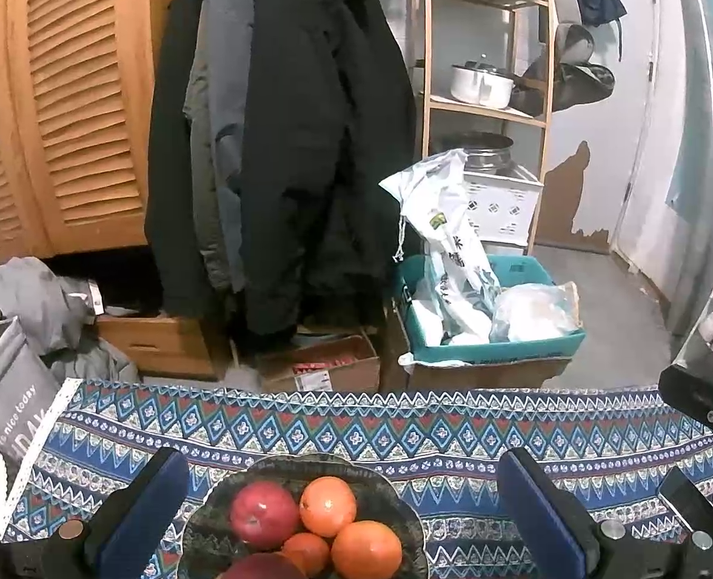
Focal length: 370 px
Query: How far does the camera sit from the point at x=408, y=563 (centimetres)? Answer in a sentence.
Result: From the lens, the point at x=408, y=563 is about 27.7 cm away.
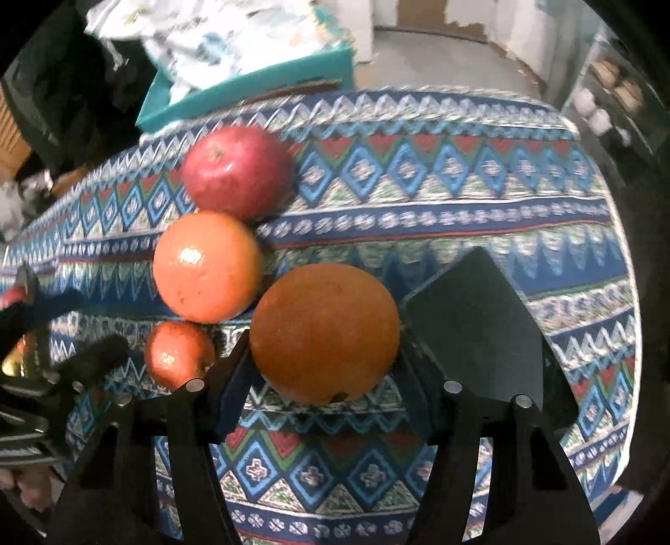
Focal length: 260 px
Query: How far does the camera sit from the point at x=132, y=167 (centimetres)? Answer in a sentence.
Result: From the lens, the point at x=132, y=167 is about 20.0 cm away.
